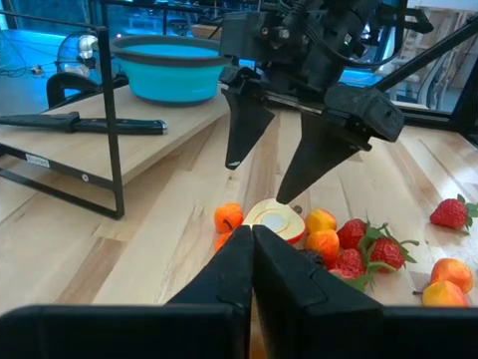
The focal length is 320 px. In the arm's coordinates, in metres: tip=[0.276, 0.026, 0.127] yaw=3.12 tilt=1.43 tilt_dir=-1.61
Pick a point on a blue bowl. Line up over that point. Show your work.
Blue bowl: pixel (171, 65)
Where the gripper would land: below the picture
Error right in the picture ≈ -0.085 m
Error up in the picture ≈ 0.382 m
Picture right, in the arm's axes = (cos(yaw), sin(yaw)) = (cos(3.12), sin(3.12)) = (-1.000, 0.022)
Picture up, in the arm's axes = (-sin(yaw), cos(yaw)) = (-0.022, -1.000)
Move = error right × picture right + error up × picture up = -0.085 × (-1.000, 0.022) + 0.382 × (-0.022, -1.000) = (0.077, -0.384) m
Goal = tip + move = (0.276, 0.026) + (0.077, -0.384) = (0.353, -0.358) m
Distance to move = √(0.077² + (-0.384)²) = 0.392 m
Lined up to begin with (within 0.02 m)? 0.392 ≥ 0.02, so no
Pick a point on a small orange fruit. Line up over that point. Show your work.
Small orange fruit: pixel (322, 242)
Where the gripper would land: below the picture
Error right in the picture ≈ 0.087 m
Error up in the picture ≈ 0.148 m
Picture right, in the arm's axes = (cos(yaw), sin(yaw)) = (cos(3.12), sin(3.12)) = (-1.000, 0.022)
Picture up, in the arm's axes = (-sin(yaw), cos(yaw)) = (-0.022, -1.000)
Move = error right × picture right + error up × picture up = 0.087 × (-1.000, 0.022) + 0.148 × (-0.022, -1.000) = (-0.090, -0.146) m
Goal = tip + move = (0.276, 0.026) + (-0.090, -0.146) = (0.186, -0.120) m
Distance to move = √((-0.090)² + (-0.146)²) = 0.172 m
Lined up to begin with (within 0.02 m)? 0.172 ≥ 0.02, so no
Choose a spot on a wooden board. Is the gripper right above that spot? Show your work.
Wooden board: pixel (79, 150)
Where the gripper would land: below the picture
Error right in the picture ≈ -0.170 m
Error up in the picture ≈ 0.250 m
Picture right, in the arm's axes = (cos(yaw), sin(yaw)) = (cos(3.12), sin(3.12)) = (-1.000, 0.022)
Picture up, in the arm's axes = (-sin(yaw), cos(yaw)) = (-0.022, -1.000)
Move = error right × picture right + error up × picture up = -0.170 × (-1.000, 0.022) + 0.250 × (-0.022, -1.000) = (0.165, -0.254) m
Goal = tip + move = (0.276, 0.026) + (0.165, -0.254) = (0.441, -0.228) m
Distance to move = √(0.165² + (-0.254)²) = 0.303 m
Lined up (within 0.02 m)? 0.303 ≥ 0.02, so no
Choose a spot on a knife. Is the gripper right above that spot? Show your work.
Knife: pixel (66, 123)
Where the gripper would land: below the picture
Error right in the picture ≈ -0.201 m
Error up in the picture ≈ 0.295 m
Picture right, in the arm's axes = (cos(yaw), sin(yaw)) = (cos(3.12), sin(3.12)) = (-1.000, 0.022)
Picture up, in the arm's axes = (-sin(yaw), cos(yaw)) = (-0.022, -1.000)
Move = error right × picture right + error up × picture up = -0.201 × (-1.000, 0.022) + 0.295 × (-0.022, -1.000) = (0.195, -0.299) m
Goal = tip + move = (0.276, 0.026) + (0.195, -0.299) = (0.471, -0.273) m
Distance to move = √(0.195² + (-0.299)²) = 0.357 m
Lined up (within 0.02 m)? 0.357 ≥ 0.02, so no
